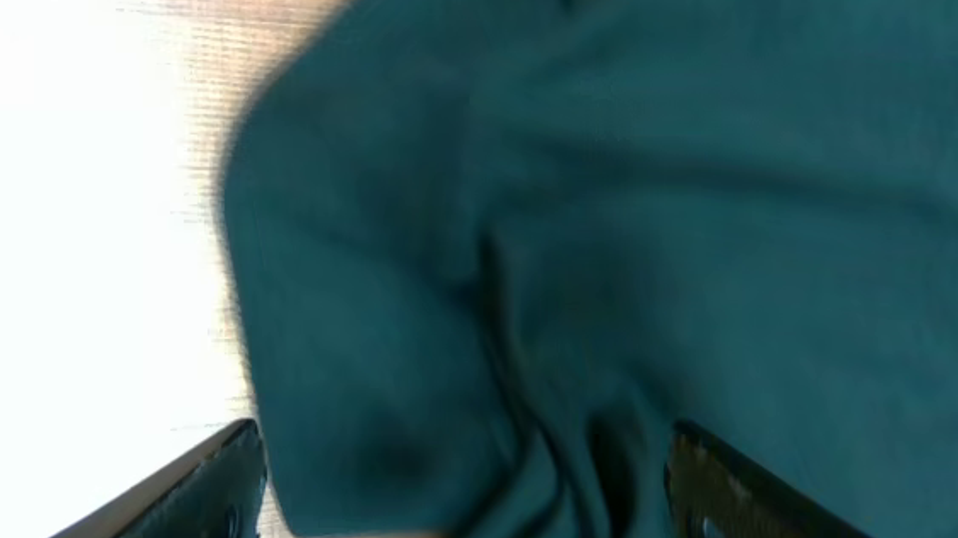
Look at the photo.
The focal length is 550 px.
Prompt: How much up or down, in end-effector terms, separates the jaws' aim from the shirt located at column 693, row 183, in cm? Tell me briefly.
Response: 1.2 centimetres up in the wrist view.

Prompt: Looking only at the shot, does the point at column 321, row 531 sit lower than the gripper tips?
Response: Yes.

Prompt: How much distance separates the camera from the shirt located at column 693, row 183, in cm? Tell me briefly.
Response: Around 18.3 centimetres.

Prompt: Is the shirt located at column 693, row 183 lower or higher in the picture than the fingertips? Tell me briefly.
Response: In the picture, the shirt located at column 693, row 183 appears higher than the fingertips.

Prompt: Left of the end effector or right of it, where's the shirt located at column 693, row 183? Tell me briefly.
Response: Right.

